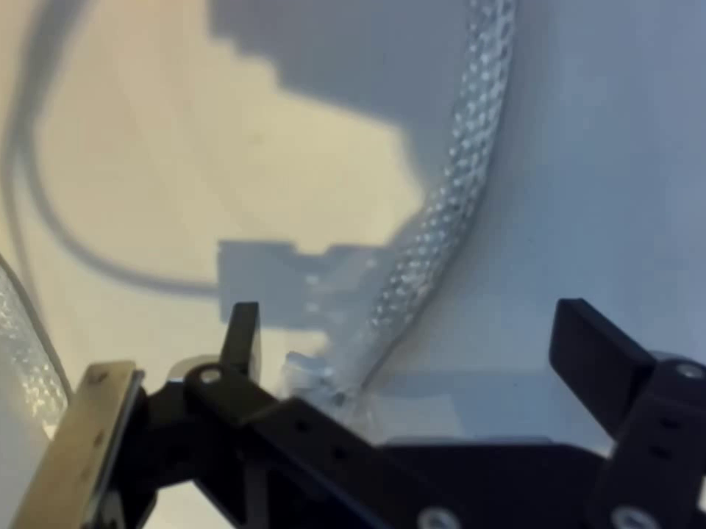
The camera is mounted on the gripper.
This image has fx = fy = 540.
Input: The spot at (x=79, y=360) closer than 30 centimetres to the lens? Return a boolean.
Output: true
Input: please estimate depth for the spot at (x=207, y=297)
I need it in centimetres. Reply in plain English.
Output: 19.2 centimetres.
Input: Estimate depth: the spot at (x=687, y=499). I need it in centimetres. Reply in plain English.
Output: Close to 7.6 centimetres.
Input: Between the spot at (x=597, y=196) and the spot at (x=79, y=360), how far is it (centimetres)? Reply in plain English.
Output: My estimate is 19.5 centimetres.
